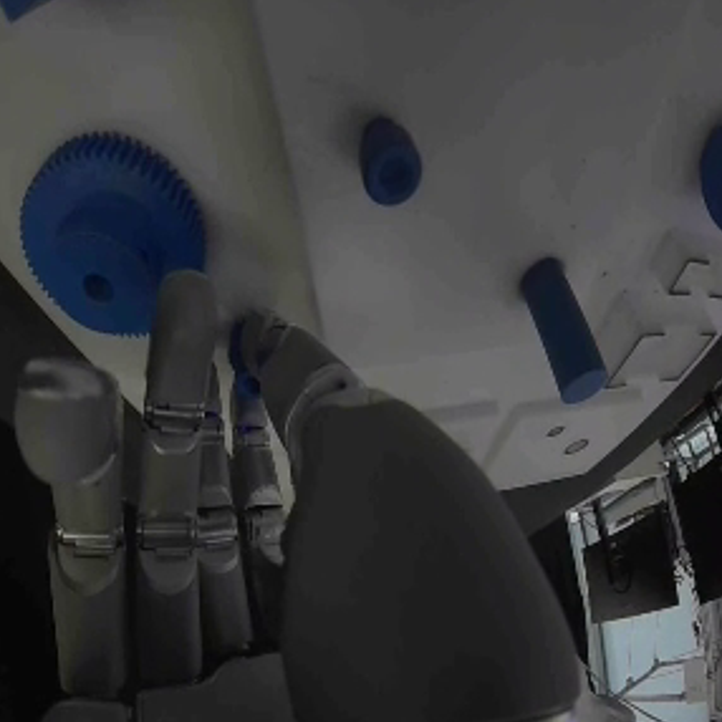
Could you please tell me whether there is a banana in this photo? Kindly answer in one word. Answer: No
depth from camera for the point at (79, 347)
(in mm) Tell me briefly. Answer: The point at (79, 347) sits 120 mm from the camera.
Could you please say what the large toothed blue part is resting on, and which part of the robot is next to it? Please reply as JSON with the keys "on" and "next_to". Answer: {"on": "pale surface", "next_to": "robot finger"}
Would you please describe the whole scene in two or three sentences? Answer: A grey robotic hand with jointed fingers reaches toward a pale surface holding several blue parts, including a toothed gear on the left and upright cylindrical pieces. The view is dim and tilted, and a brighter background area shows at the lower right.
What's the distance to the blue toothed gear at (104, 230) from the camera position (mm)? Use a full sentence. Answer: The distance from the camera to the blue toothed gear at (104, 230) is 72 mm.
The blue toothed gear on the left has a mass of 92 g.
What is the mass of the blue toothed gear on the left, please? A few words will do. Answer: 92 g
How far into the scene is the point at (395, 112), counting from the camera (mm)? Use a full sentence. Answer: The camera is separated from the point at (395, 112) by 75 mm.
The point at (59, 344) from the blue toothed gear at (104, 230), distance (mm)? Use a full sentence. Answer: The distance of the point at (59, 344) from the blue toothed gear at (104, 230) is about 86 mm.
